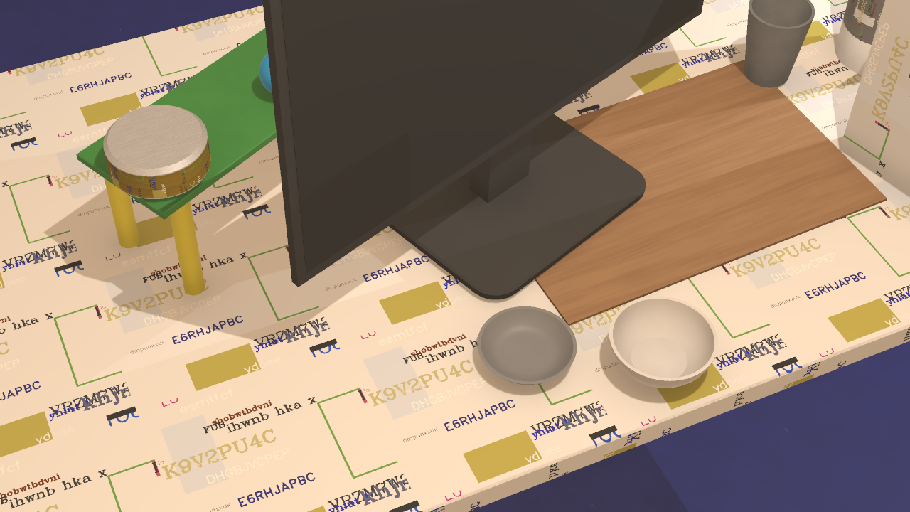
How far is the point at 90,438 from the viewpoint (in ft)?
3.71

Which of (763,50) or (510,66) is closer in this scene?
(510,66)

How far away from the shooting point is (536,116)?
1.25m

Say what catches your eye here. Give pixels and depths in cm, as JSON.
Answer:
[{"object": "cup", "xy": [775, 39], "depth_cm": 137.6}, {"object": "bowl", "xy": [662, 341], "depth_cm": 120.3}]

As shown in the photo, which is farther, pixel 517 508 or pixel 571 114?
pixel 517 508

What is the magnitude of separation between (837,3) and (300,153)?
2.509 feet

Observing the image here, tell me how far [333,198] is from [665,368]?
12.66 inches

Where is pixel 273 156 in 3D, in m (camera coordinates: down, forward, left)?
(-0.097, 1.354, 0.177)

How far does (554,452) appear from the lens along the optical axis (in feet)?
3.70

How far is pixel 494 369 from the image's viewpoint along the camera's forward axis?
1166 millimetres

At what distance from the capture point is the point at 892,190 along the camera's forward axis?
1338 mm

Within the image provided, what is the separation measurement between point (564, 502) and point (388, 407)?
808mm

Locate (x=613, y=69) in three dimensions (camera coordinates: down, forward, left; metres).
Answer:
(-0.176, 1.311, -0.150)

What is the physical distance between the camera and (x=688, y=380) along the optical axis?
45.04 inches

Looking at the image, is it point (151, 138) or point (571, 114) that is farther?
point (571, 114)

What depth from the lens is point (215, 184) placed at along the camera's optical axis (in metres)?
1.33

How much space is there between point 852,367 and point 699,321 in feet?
3.19

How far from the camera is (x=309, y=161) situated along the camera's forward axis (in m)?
1.04
